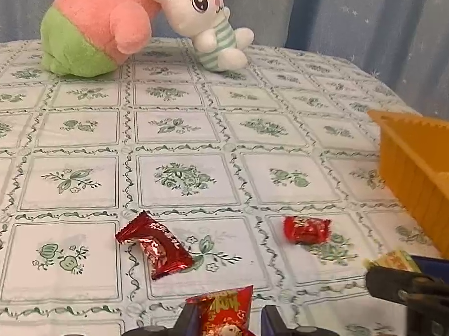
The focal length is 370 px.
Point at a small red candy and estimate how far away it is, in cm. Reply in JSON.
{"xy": [163, 250], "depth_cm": 24.3}
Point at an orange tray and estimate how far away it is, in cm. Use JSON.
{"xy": [414, 158], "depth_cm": 30.4}
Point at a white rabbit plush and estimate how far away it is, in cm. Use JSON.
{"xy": [196, 13], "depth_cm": 44.4}
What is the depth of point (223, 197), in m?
0.315
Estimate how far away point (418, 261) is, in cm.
20.7
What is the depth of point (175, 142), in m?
0.356
